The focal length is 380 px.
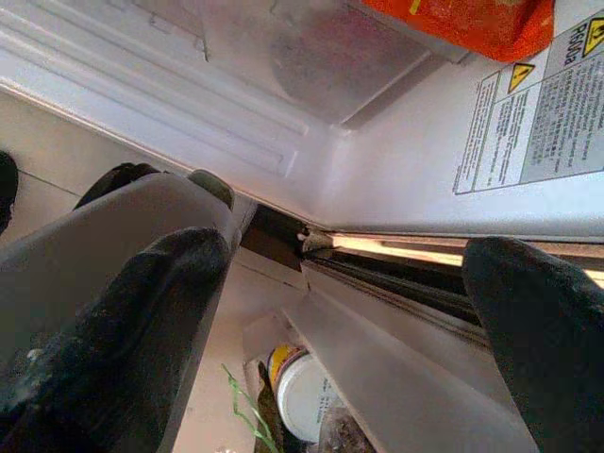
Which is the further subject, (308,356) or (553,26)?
(308,356)

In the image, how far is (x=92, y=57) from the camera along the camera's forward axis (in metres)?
0.395

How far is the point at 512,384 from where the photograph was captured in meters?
0.085

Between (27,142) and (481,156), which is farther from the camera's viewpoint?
(27,142)

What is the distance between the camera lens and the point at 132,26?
1.304 ft

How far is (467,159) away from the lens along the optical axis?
206mm

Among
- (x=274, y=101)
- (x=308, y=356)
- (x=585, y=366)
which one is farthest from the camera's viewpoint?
(x=274, y=101)

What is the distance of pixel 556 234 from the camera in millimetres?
143

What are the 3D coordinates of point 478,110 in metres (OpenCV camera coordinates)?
(0.096, -0.060, 0.206)

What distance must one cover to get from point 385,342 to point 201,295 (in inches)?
6.93

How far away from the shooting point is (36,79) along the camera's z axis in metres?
0.406

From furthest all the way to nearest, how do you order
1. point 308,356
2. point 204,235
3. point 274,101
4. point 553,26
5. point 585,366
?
point 274,101, point 308,356, point 553,26, point 204,235, point 585,366

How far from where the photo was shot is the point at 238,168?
0.437 metres

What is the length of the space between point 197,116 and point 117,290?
1.263ft

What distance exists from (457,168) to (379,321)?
11.5cm

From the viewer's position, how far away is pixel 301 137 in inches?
17.17

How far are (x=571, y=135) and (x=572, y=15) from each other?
2.15 inches

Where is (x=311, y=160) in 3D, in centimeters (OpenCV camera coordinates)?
(1.1, -7.1, 44.2)

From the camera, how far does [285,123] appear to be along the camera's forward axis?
43.1 cm

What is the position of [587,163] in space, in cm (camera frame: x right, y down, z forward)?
(10.2, -2.1, 13.6)

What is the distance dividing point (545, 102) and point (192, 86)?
349 mm

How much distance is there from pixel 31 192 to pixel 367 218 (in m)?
0.481
